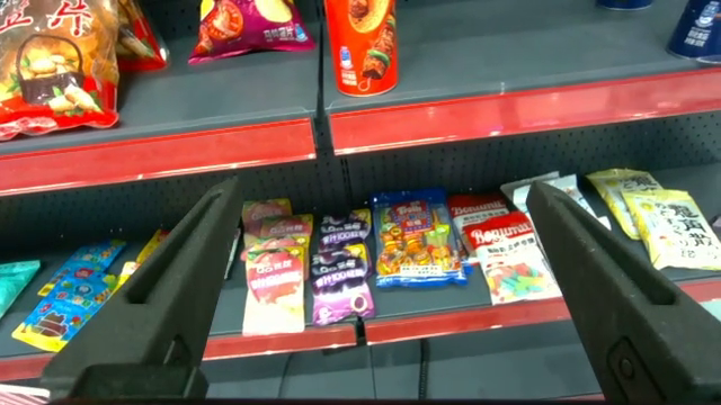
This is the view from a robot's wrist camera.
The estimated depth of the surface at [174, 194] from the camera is 0.767 m.
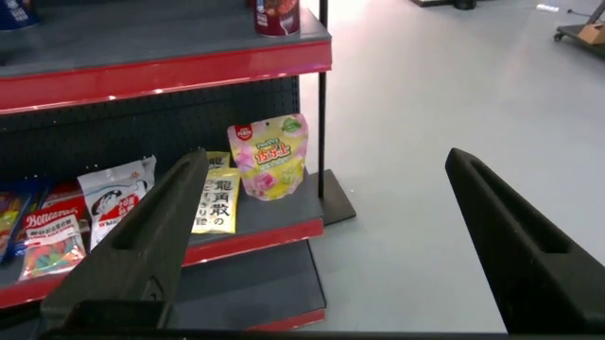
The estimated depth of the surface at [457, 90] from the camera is 2.072 m.
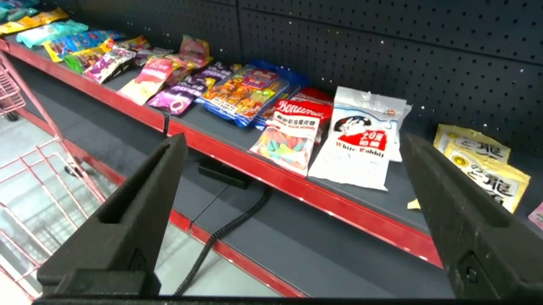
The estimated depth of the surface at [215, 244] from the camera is 0.890 m.
